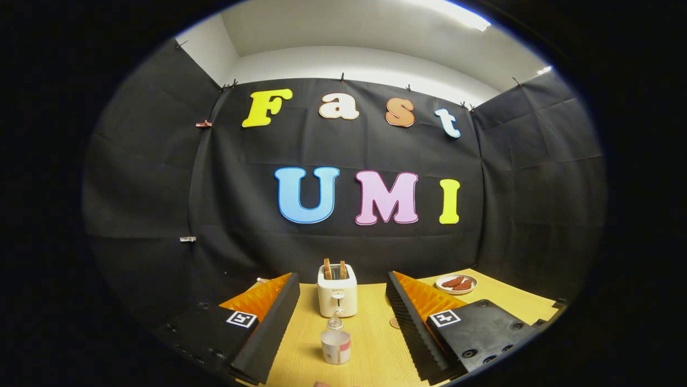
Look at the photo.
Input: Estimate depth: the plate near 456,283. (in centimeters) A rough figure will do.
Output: Approximately 61 cm.
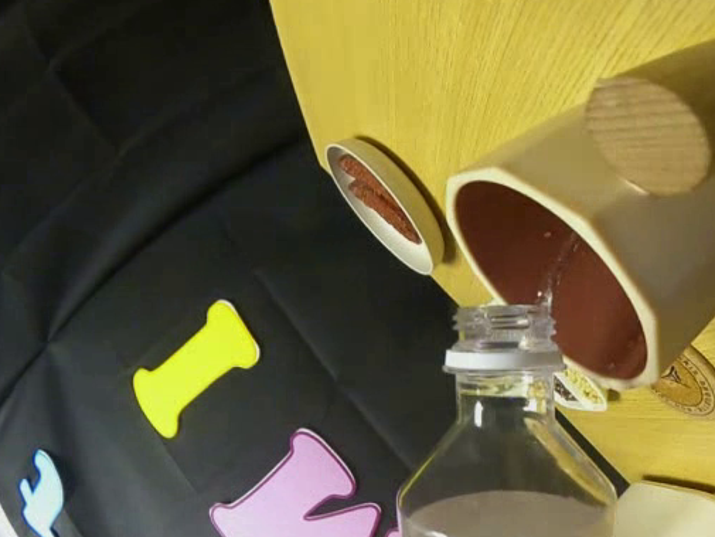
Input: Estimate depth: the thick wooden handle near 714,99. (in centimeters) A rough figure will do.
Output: Approximately 6 cm.
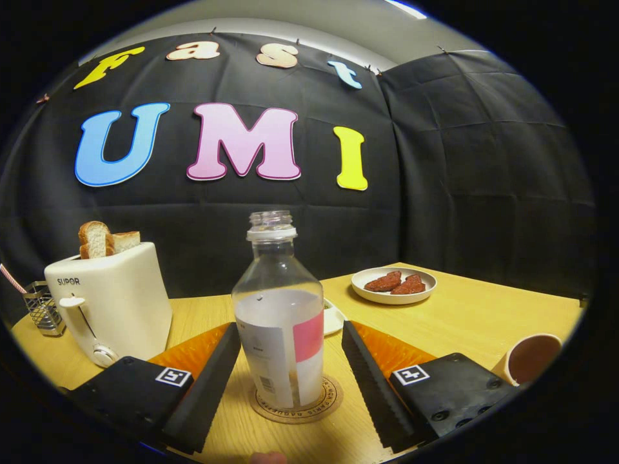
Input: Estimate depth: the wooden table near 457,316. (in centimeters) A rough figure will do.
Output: Approximately 29 cm.
